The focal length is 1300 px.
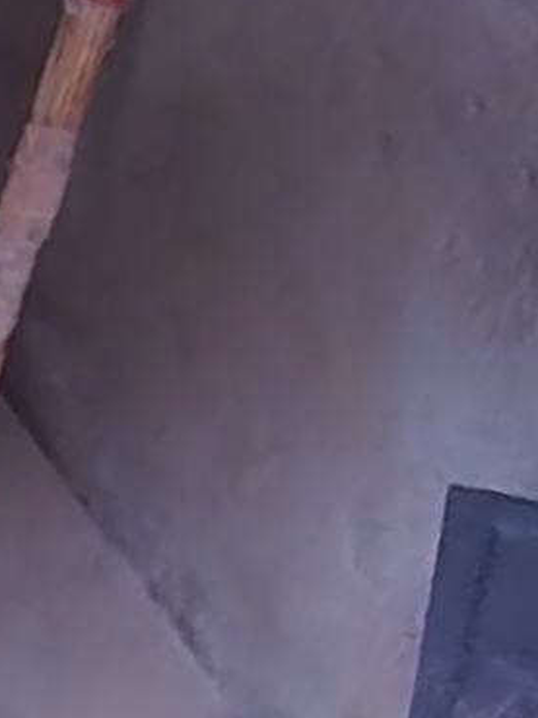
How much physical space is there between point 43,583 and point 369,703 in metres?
0.460

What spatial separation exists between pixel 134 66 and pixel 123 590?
1.679ft

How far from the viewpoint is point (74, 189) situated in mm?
1255

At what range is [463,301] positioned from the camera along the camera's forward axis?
2.706 ft

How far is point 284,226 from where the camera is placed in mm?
1033

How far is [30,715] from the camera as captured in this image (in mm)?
1216

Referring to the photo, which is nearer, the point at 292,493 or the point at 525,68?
the point at 525,68

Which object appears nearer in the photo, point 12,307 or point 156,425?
point 12,307

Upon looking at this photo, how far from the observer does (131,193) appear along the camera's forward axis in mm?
1209

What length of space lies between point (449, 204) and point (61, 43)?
1.289 ft

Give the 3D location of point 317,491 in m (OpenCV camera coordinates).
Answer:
(0.038, 0.103, 1.009)

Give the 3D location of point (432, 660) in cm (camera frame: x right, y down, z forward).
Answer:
(8.2, 15.0, 64.2)

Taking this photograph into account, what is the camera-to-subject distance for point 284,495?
1.057 meters

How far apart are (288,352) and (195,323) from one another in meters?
0.143

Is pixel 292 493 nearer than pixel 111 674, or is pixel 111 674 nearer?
pixel 292 493

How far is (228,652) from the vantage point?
1207 mm

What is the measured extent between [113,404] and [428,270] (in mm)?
551

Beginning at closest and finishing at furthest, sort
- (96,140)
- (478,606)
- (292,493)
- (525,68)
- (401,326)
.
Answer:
(478,606) → (525,68) → (401,326) → (292,493) → (96,140)

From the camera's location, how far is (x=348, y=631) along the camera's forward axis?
39.08 inches

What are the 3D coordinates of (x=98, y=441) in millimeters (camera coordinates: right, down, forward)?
(-181, 87, 1373)

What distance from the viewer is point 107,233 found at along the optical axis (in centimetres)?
123.9

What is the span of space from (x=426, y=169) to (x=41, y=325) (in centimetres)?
65.3

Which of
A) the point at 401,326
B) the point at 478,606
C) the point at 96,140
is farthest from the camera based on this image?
the point at 96,140
